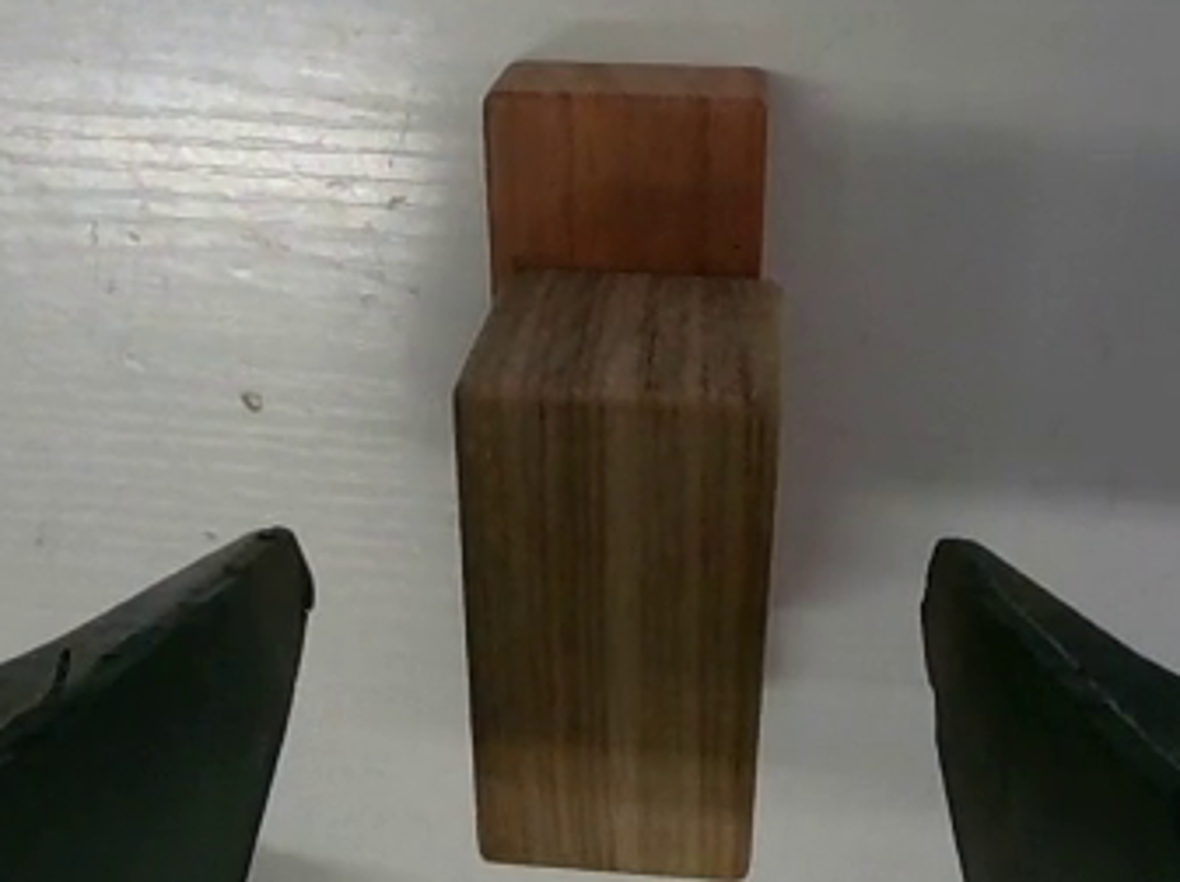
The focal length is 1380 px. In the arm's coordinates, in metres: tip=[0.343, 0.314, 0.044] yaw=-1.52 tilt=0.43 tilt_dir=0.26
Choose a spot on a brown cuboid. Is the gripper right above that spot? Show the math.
Brown cuboid: pixel (618, 390)
Going straight down, the gripper lands at: (608, 569)
Gap right in the picture ≈ 0.003 m
Gap up in the picture ≈ 0.028 m
Picture right, in the arm's axes = (cos(yaw), sin(yaw)) = (cos(-1.52), sin(-1.52)) = (0.051, -0.999)
Picture up, in the arm's axes = (-sin(yaw), cos(yaw)) = (0.999, 0.051)
Move = gap right × picture right + gap up × picture up = 0.003 × (0.051, -0.999) + 0.028 × (0.999, 0.051) = (0.028, -0.002) m
New position = tip + move = (0.343, 0.314) + (0.028, -0.002) = (0.371, 0.312) m
Distance to move = √(0.028² + (-0.002)²) = 0.028 m
Lined up (within 0.02 m)? 0.028 ≥ 0.02, so no
